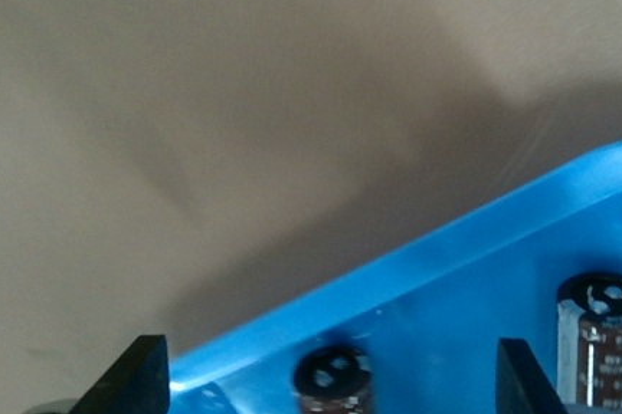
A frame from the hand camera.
For the tool to point directly at the capacitor at x=608, y=312, does it move up or down in the camera picture? -> Up
L/R offset to the capacitor at x=608, y=312 from the tips in centimeters? -> 8.2 cm right
Need depth of the capacitor at x=608, y=312 from the camera. Measure in centimeters. -> 16.5 cm
